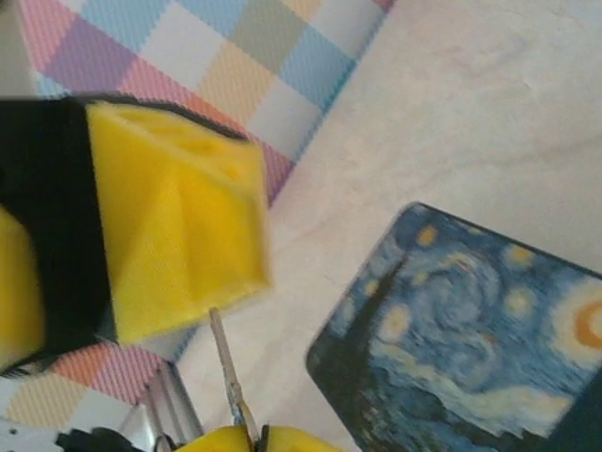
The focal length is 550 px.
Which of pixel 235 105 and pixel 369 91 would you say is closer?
pixel 369 91

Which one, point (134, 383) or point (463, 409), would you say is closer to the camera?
point (463, 409)

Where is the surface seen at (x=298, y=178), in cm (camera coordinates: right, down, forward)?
(-0.5, -6.2, 73.8)

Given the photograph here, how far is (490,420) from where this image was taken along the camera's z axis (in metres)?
0.231

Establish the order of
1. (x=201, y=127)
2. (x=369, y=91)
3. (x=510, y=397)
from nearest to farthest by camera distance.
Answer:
(x=201, y=127) < (x=510, y=397) < (x=369, y=91)

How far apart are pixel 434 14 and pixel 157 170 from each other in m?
0.626

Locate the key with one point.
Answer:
[230,383]

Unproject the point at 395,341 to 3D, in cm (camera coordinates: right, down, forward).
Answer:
(5.0, 6.3, 30.1)

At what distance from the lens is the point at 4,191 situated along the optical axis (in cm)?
13.0

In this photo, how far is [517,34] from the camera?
1.653 feet

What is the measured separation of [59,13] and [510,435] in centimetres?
68.9

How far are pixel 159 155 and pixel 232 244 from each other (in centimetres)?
2.7

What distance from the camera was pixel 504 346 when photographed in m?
0.245

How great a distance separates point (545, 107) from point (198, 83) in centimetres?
47.3

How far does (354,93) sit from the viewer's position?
2.394ft

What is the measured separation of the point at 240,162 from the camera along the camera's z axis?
0.107 meters

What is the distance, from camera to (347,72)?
84.3 cm

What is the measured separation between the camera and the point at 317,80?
0.826 meters
